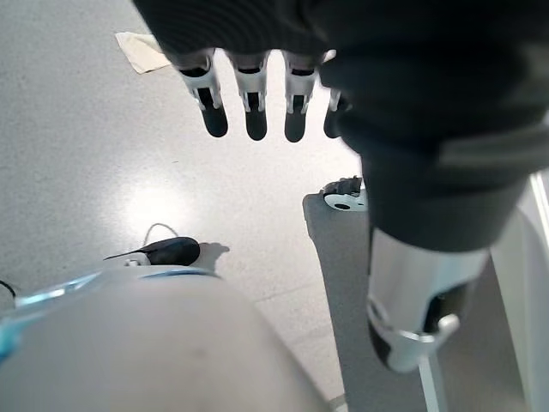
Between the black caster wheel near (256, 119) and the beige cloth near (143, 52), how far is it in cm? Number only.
64.5
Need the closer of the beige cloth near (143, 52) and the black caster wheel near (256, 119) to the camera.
black caster wheel
